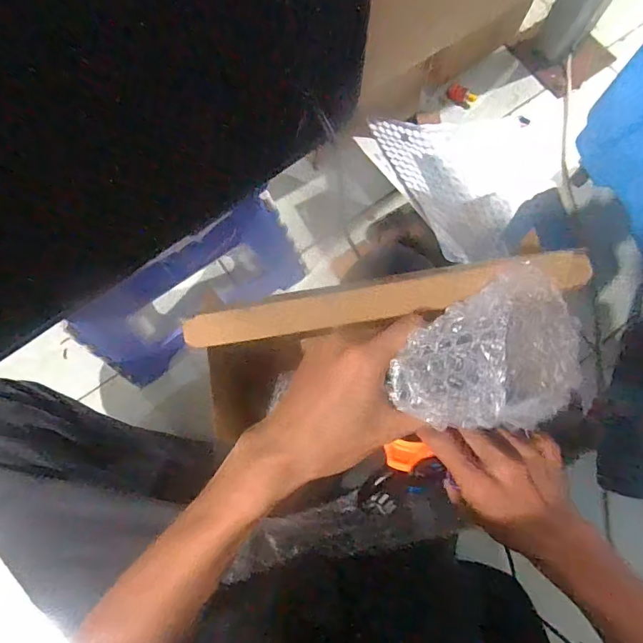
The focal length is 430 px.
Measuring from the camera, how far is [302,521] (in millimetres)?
420

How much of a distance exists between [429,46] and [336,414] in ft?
2.070

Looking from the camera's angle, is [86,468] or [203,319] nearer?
[203,319]

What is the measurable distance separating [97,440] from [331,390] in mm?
354

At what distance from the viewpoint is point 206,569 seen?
27.1cm

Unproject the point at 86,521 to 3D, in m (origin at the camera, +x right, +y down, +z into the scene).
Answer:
(-0.246, 0.210, 0.456)

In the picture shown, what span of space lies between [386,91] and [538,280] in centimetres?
57.2

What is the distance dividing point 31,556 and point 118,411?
0.830 feet

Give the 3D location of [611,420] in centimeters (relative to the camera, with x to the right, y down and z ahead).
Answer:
(32.2, 11.0, 48.2)

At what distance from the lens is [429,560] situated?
45.6cm

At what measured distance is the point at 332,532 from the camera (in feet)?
1.349

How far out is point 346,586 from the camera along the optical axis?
15.78 inches

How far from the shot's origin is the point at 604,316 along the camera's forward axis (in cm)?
68.2

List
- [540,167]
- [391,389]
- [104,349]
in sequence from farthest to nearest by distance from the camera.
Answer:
[540,167] → [104,349] → [391,389]

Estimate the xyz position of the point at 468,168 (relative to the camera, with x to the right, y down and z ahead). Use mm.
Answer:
(253, -264, 748)

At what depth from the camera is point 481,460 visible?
1.020ft

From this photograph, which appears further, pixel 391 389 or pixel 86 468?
pixel 86 468

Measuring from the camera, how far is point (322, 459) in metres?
0.262

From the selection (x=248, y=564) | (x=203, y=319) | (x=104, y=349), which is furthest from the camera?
(x=104, y=349)

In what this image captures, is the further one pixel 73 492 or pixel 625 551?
pixel 625 551

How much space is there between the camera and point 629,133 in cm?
54.4

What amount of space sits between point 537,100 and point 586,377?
499 millimetres

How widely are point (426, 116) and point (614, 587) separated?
2.356 ft
